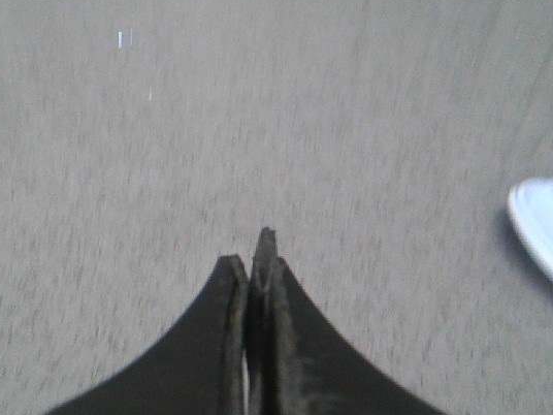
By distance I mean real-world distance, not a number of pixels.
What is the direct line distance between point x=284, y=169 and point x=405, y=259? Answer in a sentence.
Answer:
Point x=284, y=169 and point x=405, y=259 are 4.6 in apart.
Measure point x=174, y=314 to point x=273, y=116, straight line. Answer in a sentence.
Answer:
The real-world distance between point x=174, y=314 and point x=273, y=116 is approximately 8.2 in.
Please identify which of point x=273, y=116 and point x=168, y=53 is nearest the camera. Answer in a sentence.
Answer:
Weighing point x=273, y=116 against point x=168, y=53 for camera distance, the nearer is point x=273, y=116.
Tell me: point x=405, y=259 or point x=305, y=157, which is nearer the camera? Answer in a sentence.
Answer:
Of point x=405, y=259 and point x=305, y=157, the lower depth value goes to point x=405, y=259.
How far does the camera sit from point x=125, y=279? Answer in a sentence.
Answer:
From the lens, point x=125, y=279 is about 12.6 in away.
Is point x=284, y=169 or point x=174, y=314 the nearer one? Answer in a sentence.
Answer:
In the depth comparison of point x=284, y=169 and point x=174, y=314, the closer one is point x=174, y=314.
